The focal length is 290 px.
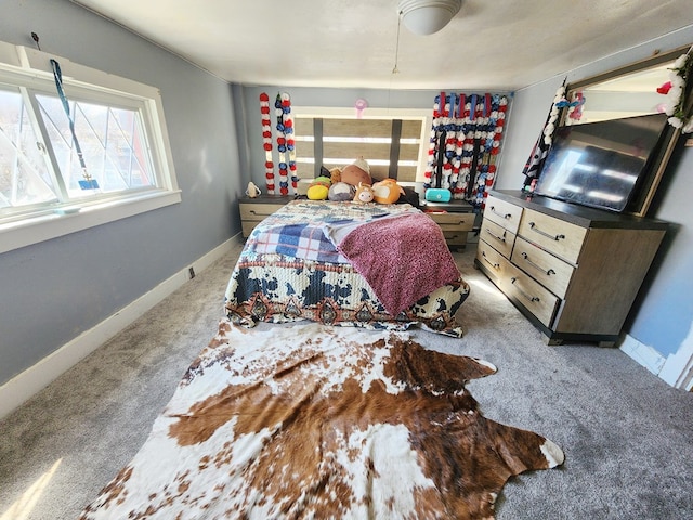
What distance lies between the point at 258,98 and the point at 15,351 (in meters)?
3.54

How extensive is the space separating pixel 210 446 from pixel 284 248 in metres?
1.22

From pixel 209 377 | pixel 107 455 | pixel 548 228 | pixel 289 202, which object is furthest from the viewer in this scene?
pixel 289 202

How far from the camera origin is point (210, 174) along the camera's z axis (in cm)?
324

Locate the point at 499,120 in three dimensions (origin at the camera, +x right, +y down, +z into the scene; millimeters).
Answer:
(1991, -1808, 3783)

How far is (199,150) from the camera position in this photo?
2.99m

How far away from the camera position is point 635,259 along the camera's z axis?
69.6 inches

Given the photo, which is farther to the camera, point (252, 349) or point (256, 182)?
point (256, 182)

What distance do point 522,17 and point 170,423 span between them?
9.47ft

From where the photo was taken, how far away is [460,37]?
2.02m

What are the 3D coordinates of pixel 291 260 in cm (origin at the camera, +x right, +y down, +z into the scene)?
(-39, 0, 206)

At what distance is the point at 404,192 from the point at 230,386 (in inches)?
119

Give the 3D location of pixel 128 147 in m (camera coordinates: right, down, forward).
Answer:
(-1.68, -0.86, 2.24)

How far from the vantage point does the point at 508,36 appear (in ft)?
6.54

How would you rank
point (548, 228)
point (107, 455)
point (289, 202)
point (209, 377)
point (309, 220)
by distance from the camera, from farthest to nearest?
point (289, 202) → point (309, 220) → point (548, 228) → point (209, 377) → point (107, 455)

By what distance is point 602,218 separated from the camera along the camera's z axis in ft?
5.71

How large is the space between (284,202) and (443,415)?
3090 millimetres

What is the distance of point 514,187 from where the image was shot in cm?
362

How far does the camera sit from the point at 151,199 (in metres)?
2.29

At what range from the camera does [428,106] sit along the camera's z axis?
3.81 meters

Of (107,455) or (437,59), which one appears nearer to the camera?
(107,455)

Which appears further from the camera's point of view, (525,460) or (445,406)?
(445,406)

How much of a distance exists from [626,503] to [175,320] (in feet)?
8.56
